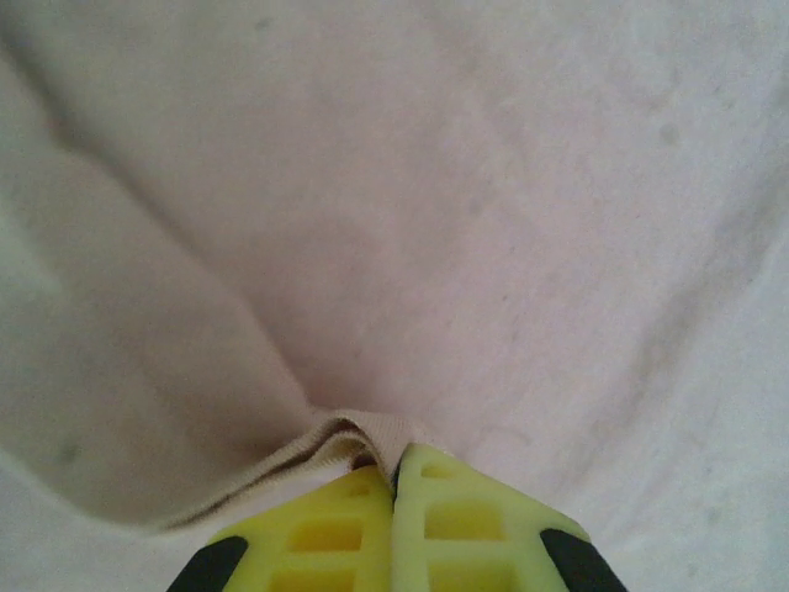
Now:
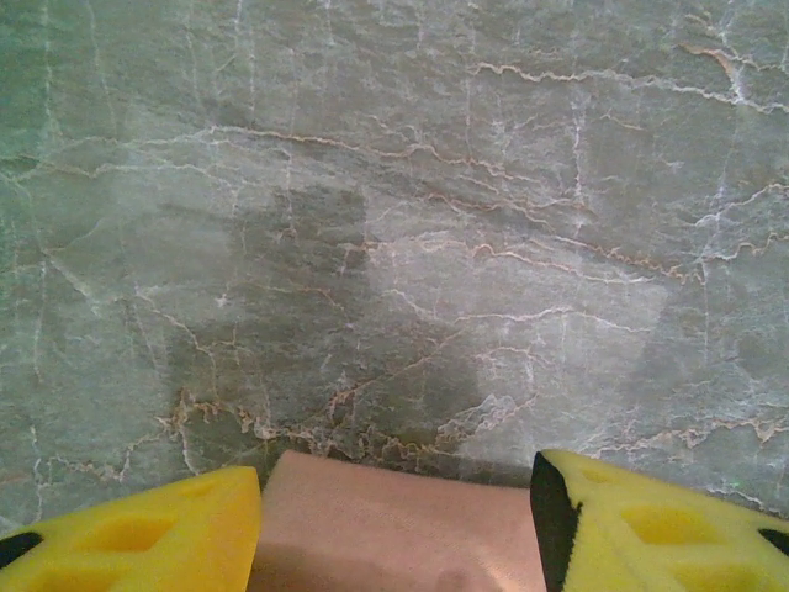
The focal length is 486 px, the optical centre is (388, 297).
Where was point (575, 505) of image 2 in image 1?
on the gripper
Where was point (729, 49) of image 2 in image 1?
out of view
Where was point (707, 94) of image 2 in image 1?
out of view
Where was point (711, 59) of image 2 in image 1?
out of view
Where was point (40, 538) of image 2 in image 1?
on the gripper
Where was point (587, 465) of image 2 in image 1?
on the gripper
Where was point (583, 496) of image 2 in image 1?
on the gripper
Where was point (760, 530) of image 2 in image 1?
on the gripper
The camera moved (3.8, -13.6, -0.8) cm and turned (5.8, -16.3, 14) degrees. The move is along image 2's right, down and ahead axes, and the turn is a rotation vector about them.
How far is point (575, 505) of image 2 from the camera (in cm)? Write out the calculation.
Match in image 1: it moves with the camera, so can't triangulate
Depth: about 6.9 cm
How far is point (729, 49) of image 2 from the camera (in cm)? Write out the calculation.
Match in image 1: out of view, so can't triangulate
Depth: about 12.1 cm
